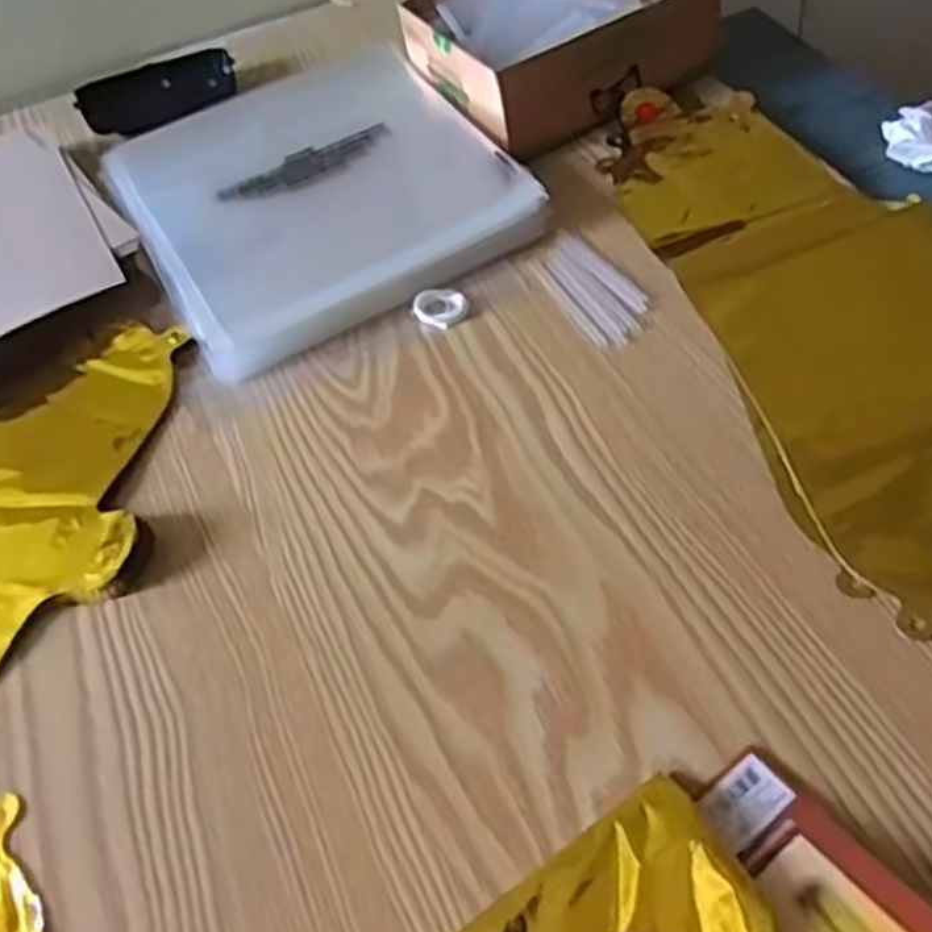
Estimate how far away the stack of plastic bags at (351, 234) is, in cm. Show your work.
Endpoints: (177, 315), (511, 157)
Actual span ≈ 23.2 cm
Apparent span = √((511 − 177)² + (315 − 157)²) = 369 px
Focal length ≈ 1000 px
Distance = focal length × actual span / apparent span = 1000 × 23.2 / 369 = 62.9 cm
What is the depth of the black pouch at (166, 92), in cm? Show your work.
Endpoints: (82, 117), (235, 68)
Actual span ≈ 11.6 cm
Apparent span = √((235 − 82)² + (117 − 68)²) = 161 px
Distance = focal length × actual span / apparent span = 1000 × 11.6 / 161 = 72.0 cm
